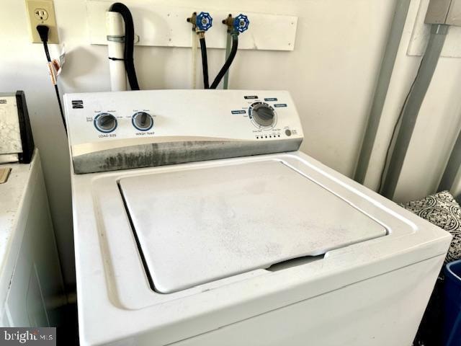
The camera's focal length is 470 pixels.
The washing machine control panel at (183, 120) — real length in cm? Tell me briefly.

Roughly 63.4cm at its longest.

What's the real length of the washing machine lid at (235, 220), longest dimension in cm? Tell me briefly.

That's around 54.3cm.

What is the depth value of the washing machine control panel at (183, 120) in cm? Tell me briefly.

Its depth is about 127.6cm.

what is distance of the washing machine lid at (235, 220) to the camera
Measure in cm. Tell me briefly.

102.3cm from the camera.

